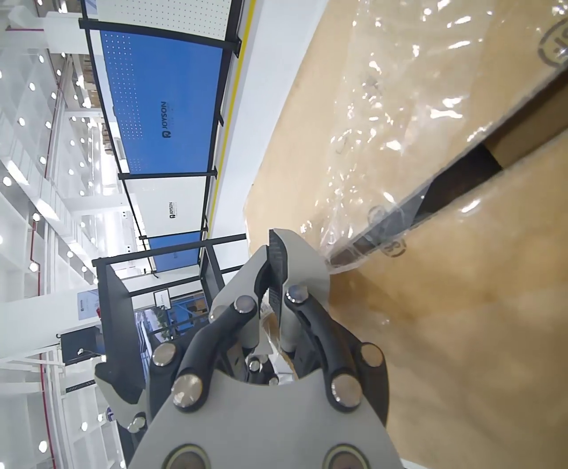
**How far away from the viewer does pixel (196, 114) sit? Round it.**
202 cm

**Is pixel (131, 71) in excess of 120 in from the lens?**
no

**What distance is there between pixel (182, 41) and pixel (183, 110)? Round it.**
54 cm

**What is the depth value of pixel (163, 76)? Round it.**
168 cm

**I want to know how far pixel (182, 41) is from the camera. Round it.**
156 cm

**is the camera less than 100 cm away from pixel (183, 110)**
no

